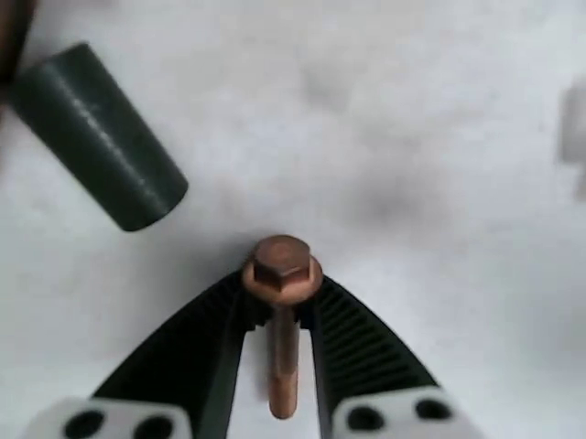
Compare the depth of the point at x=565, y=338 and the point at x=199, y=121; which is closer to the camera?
Should be the point at x=199, y=121.
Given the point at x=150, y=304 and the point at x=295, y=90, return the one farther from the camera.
Farther: the point at x=150, y=304
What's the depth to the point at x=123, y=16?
Roughly 72 millimeters from the viewpoint.
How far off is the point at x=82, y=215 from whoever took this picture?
I'd estimate 93 millimeters.
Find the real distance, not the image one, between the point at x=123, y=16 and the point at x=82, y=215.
Somewhere around 44 millimeters.
